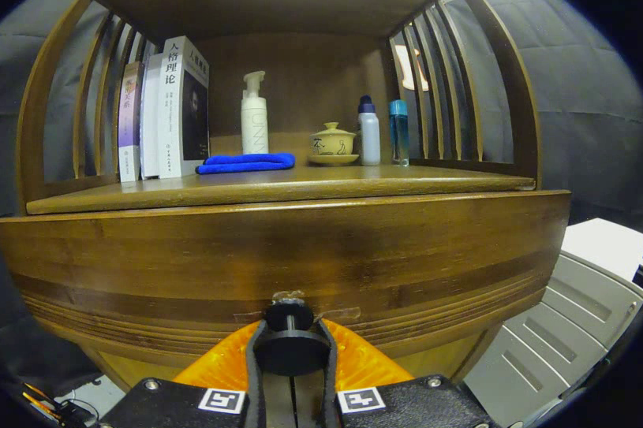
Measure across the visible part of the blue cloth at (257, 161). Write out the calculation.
Physical size ≈ 13.9 cm
Endpoints: (201, 165), (295, 159)
Apparent size = √((295 - 201)² + (165 - 159)²) = 94 px
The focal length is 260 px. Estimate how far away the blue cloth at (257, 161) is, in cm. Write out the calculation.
Depth = focal length · physical size / apparent size = 260 · 13.9 / 94 = 38.4 cm
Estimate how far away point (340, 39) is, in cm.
44.6
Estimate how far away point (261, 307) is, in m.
0.154
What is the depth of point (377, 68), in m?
0.469
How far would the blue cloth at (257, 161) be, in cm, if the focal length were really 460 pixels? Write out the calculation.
Depth = focal length · physical size / apparent size = 460 · 13.9 / 94 = 68.0 cm
